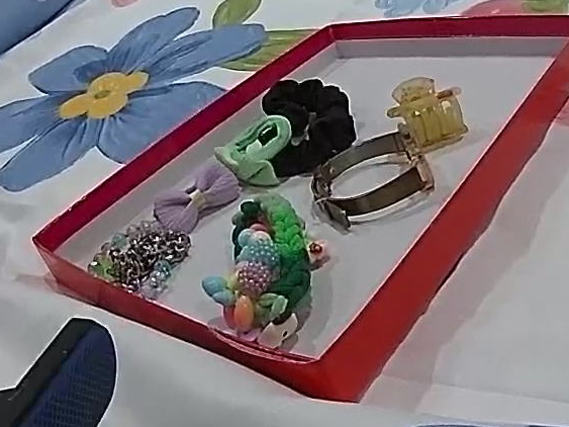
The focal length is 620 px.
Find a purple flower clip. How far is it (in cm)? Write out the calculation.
Location: (213, 187)
Edge pixels: (162, 224), (232, 174)
Size in pixels = sqrt((232 - 162)^2 + (224 - 174)^2) = 86 px
Physical size ≈ 4.8 cm
Depth = focal length * physical size / size in pixels = 620 * 4.8 / 86 = 34.6 cm
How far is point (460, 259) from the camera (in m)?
0.251
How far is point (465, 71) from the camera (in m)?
0.407
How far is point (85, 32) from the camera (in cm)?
63.6
